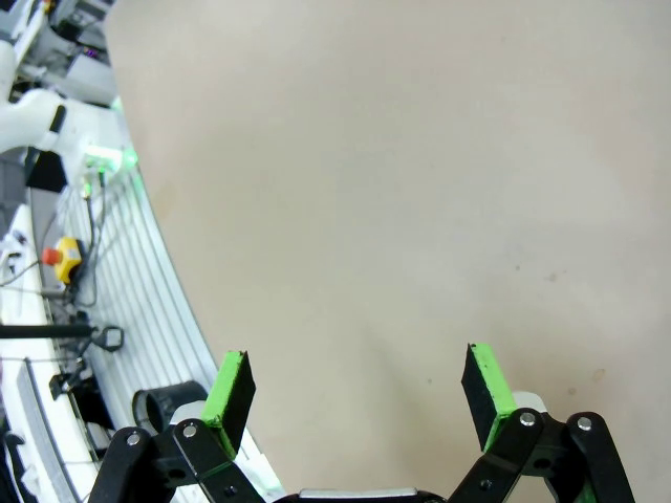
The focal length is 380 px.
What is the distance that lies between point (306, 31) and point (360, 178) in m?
0.183

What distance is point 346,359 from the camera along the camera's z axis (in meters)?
0.300

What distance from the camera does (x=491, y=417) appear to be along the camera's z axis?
0.099m

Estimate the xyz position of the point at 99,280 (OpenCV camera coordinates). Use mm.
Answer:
(-512, 41, 714)

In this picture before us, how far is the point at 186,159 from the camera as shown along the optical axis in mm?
406

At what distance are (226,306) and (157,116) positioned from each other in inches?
11.19

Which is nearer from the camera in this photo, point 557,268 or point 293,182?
point 557,268

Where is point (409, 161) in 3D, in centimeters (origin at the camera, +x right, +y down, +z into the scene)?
(5.8, -7.8, 28.9)

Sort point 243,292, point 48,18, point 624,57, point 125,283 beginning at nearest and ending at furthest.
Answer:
point 624,57, point 243,292, point 125,283, point 48,18

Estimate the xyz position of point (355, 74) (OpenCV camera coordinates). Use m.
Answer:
(0.018, -0.169, 0.317)

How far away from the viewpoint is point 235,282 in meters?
0.357

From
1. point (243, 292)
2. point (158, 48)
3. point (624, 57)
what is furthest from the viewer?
point (158, 48)

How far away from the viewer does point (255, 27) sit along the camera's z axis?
0.382 m

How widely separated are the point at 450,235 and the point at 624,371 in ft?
0.545

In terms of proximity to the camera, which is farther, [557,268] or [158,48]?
[158,48]

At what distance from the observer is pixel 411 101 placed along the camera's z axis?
292 mm

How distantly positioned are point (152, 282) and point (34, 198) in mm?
2110

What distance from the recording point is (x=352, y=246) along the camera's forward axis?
1.001 feet

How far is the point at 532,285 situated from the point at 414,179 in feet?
0.391

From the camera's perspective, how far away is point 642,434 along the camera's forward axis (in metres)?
0.189

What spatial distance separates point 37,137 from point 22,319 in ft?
1.616

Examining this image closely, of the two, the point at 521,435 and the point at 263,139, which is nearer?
the point at 521,435

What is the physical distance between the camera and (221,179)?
377 millimetres
